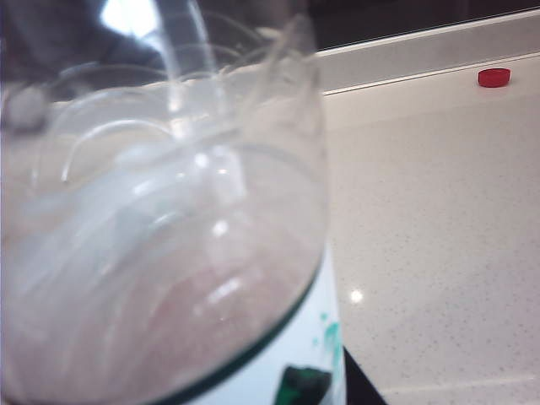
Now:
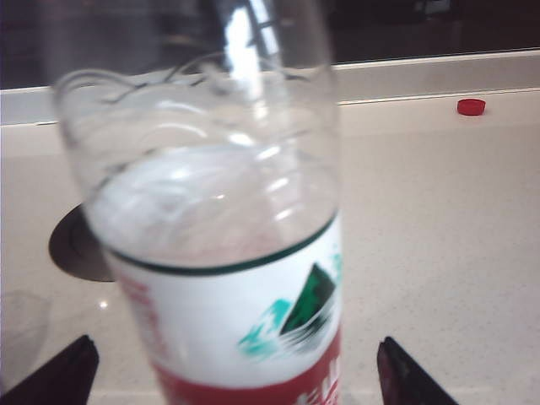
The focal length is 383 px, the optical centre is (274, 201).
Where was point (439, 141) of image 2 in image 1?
[459, 121]
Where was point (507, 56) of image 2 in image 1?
[527, 16]
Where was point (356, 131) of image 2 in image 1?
[363, 119]
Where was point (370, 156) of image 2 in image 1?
[381, 147]
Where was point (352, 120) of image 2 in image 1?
[358, 107]
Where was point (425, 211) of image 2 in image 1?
[452, 209]
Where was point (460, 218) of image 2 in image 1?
[496, 214]
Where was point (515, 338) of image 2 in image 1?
out of view
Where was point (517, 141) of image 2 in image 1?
out of view
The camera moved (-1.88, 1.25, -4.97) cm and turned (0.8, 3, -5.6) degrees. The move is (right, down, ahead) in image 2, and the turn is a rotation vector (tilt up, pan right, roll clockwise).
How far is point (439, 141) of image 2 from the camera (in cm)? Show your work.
Match in image 1: (459, 121)
Lens distortion: small
Without the rotation = (459, 121) rotated by (-0.8, -3, 5.6) degrees = (441, 145)
Disparity in y = 145 - 141 = 4 px, too small to triangulate
Depth ≈ 45.7 cm
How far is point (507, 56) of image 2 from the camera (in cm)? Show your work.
Match in image 1: (527, 16)
Lens distortion: small
Without the rotation = (527, 16) rotated by (-0.8, -3, 5.6) degrees = (513, 52)
Disparity in x = 513 - 507 = 6 px, too small to triangulate
Depth ≈ 55.8 cm
